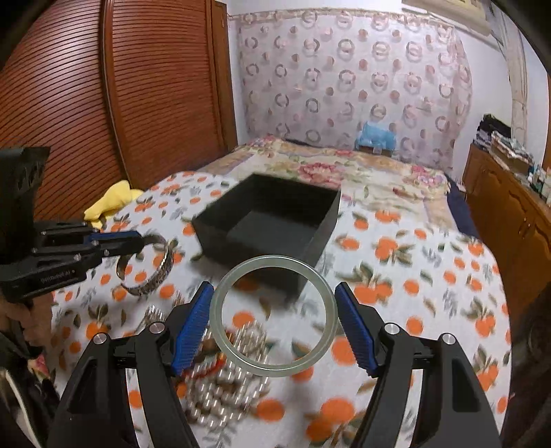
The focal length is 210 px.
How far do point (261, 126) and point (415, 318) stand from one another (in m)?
2.335

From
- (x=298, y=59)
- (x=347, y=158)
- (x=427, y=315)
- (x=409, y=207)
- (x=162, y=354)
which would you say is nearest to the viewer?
(x=162, y=354)

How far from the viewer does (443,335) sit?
0.060 meters

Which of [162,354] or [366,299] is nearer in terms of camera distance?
[162,354]

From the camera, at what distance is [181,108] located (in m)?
0.928

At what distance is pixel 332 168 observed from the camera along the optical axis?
44.39 inches

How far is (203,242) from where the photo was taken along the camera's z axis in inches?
8.93

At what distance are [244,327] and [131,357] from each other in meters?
0.130

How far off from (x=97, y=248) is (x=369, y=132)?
2.077 meters

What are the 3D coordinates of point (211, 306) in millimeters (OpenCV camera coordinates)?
(-35, 41, 109)

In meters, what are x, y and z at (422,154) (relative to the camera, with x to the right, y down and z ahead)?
(1.373, -0.718, 1.516)

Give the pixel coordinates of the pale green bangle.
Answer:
(273, 315)

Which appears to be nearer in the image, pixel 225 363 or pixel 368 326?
pixel 368 326

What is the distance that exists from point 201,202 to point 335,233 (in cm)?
22.9

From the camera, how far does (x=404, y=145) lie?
1.584 m

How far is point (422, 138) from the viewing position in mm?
1445

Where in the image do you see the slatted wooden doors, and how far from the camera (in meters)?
[120,103], 0.596 meters

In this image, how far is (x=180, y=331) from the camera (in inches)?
2.95

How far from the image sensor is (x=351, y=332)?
85 mm
